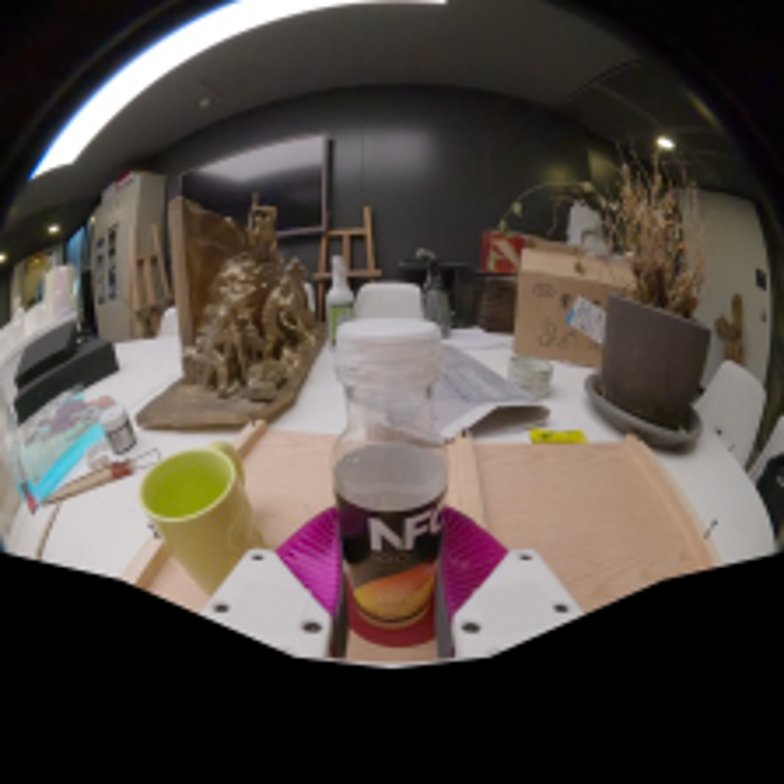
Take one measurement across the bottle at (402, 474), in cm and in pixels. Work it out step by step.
True span ≈ 4.0 cm
Endpoints: (334, 474), (446, 474)
Span in the image = 446 - 334 = 112 px
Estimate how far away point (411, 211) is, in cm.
207.8
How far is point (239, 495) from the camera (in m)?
0.178
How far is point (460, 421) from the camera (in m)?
0.394
